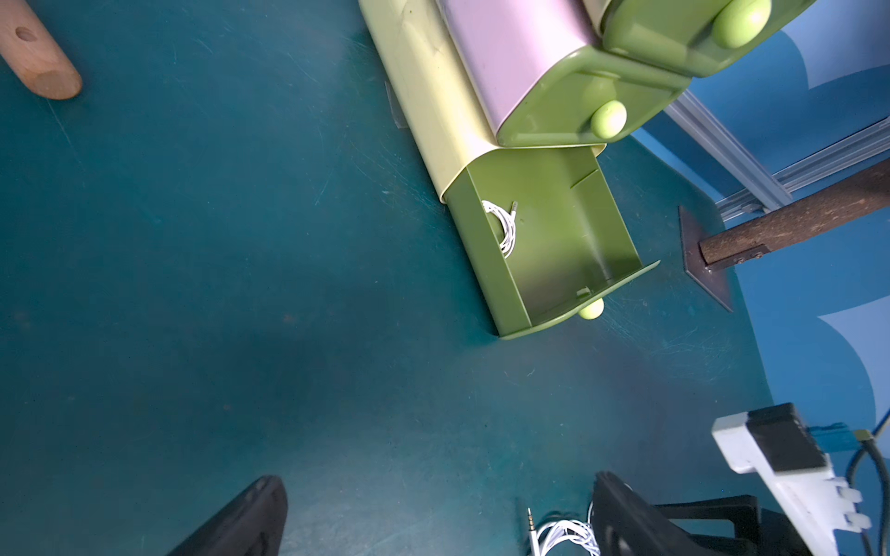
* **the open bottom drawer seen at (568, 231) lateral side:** right
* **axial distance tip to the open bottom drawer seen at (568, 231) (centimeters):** 27.6
